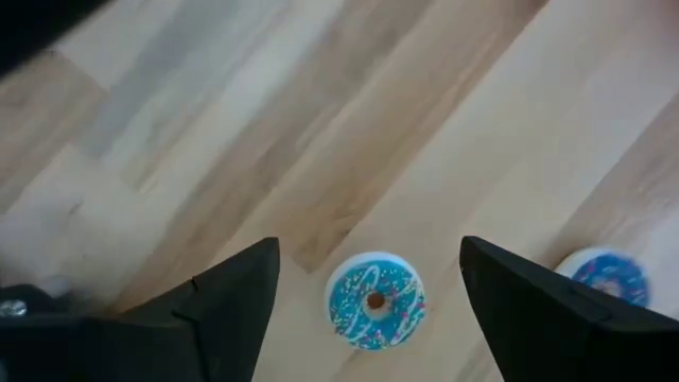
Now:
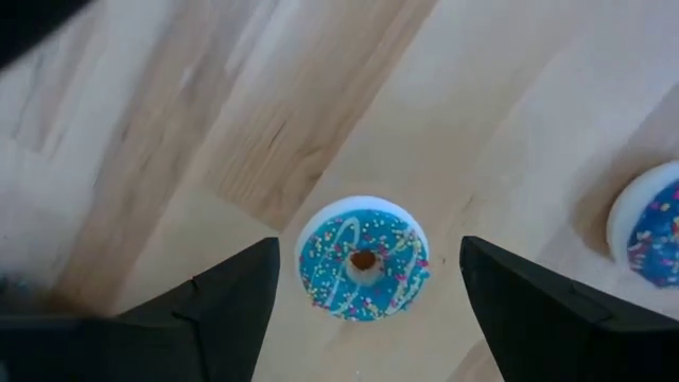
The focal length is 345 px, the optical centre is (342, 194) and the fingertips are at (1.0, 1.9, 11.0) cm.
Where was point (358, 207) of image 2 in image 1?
[377, 258]
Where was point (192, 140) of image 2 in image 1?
[257, 196]
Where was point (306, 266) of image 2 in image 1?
[335, 300]
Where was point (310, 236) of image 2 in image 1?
[341, 277]
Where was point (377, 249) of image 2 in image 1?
[389, 291]
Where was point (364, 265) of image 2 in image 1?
[375, 305]
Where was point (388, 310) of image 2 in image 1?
[392, 341]
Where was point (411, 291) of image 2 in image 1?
[410, 326]
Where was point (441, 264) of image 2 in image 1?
[431, 311]
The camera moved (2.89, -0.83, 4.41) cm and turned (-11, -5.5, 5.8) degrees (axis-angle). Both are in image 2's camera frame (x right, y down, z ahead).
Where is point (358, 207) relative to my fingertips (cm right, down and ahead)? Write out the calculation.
Match in image 1: (377, 258)
Lens distortion: small
Without the rotation = (377, 258) rotated by (11, 5.5, -5.8) degrees = (413, 186)
Parallax in x = 413 - 358 = 55 px
Pixels from centre = 413 - 342 = 71 px
Depth = (focal length * move right - pixels from centre * move ahead) / parallax = (345 * 2.89 - 71 * 4.41) / 55 = (997.05 - 313.11) / 55 = 683.94 / 55 = 12.4 cm
Right of the camera = (x - centre x) * depth / focal length = (358 - 342) * 12.4 / 345 = 0.6 cm
Down from the camera = (y - centre y) * depth / focal length = (207 - 194) * 12.4 / 345 = 0.5 cm
From the fingertips = (right, down, depth) - fingertips = (0.6, 0.5, 12.4) - (1.0, 1.9, 11.0) = (-0.4, -1.4, 1.4) cm
Between the fingers? no
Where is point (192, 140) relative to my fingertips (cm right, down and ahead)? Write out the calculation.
Match in image 1: (257, 196)
Lens distortion: small
Without the rotation = (257, 196) rotated by (11, 5.5, -5.8) degrees = (288, 137)
Parallax in x = 288 - 192 = 96 px
Pixels from centre = 288 - 342 = -54 px
Depth = (focal length * move right - pixels from centre * move ahead) / parallax = (345 * 2.89 - (-54) * 4.41) / 96 = (997.05 - (-238.14)) / 96 = 1235.19 / 96 = 12.9 cm
Right of the camera = (x - centre x) * depth / focal length = (192 - 342) * 12.9 / 345 = -5.6 cm
Down from the camera = (y - centre y) * depth / focal length = (140 - 194) * 12.9 / 345 = -2.0 cm
From the fingertips = (right, down, depth) - fingertips = (-5.6, -2.0, 12.9) - (1.0, 1.9, 11.0) = (-6.6, -3.9, 1.9) cm
Between the fingers? no
